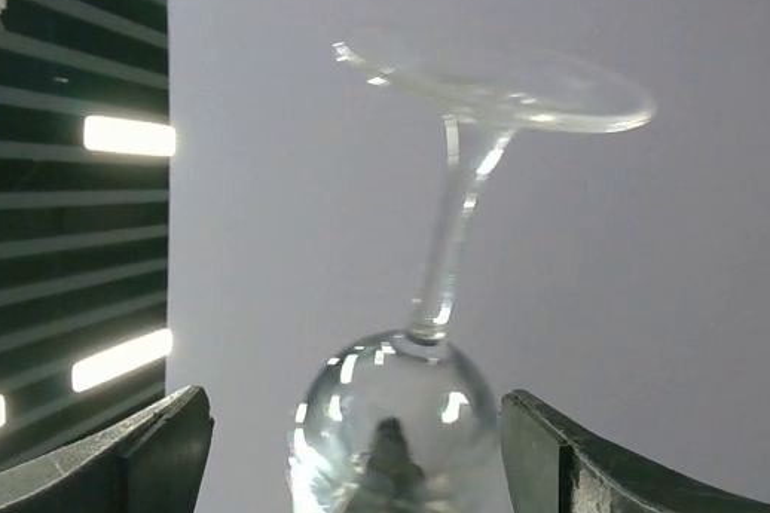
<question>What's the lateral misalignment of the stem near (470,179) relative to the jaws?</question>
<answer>Right by 84 millimetres</answer>
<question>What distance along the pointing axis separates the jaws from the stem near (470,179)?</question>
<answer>344 millimetres</answer>
